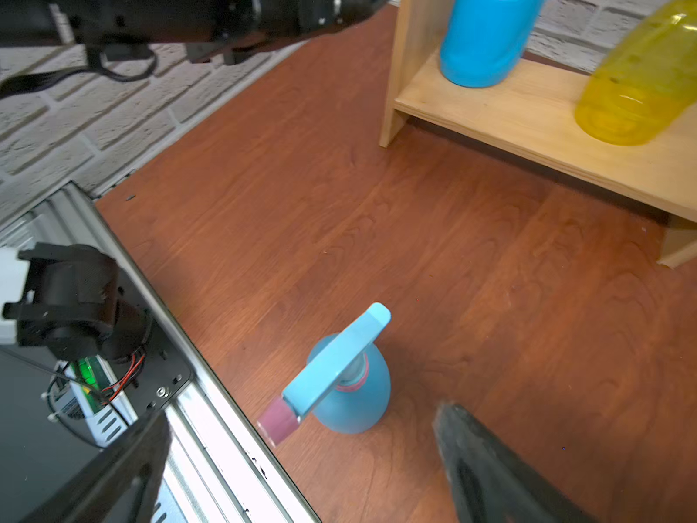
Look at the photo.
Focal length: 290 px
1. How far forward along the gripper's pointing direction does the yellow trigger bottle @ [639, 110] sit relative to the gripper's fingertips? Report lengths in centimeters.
It's 26.2 cm.
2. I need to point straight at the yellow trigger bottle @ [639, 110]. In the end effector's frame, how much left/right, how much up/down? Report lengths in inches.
The gripper should go 13.0 in to the right and 3.1 in up.
